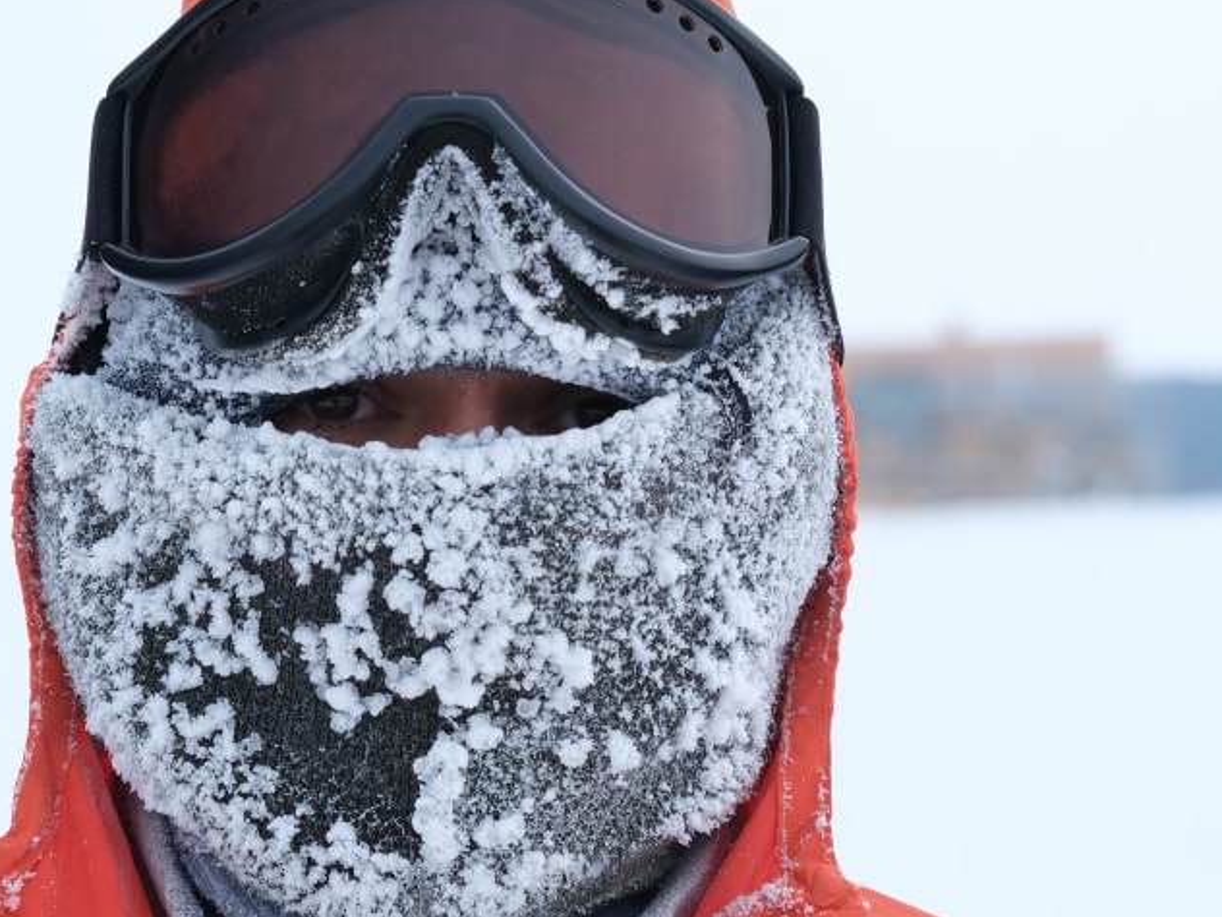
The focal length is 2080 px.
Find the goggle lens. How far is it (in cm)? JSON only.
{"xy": [451, 33], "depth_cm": 55.3}
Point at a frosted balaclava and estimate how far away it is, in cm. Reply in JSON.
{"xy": [436, 577], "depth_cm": 51.2}
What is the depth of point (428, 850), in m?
0.505
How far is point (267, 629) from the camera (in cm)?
51.8
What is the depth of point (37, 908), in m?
0.508
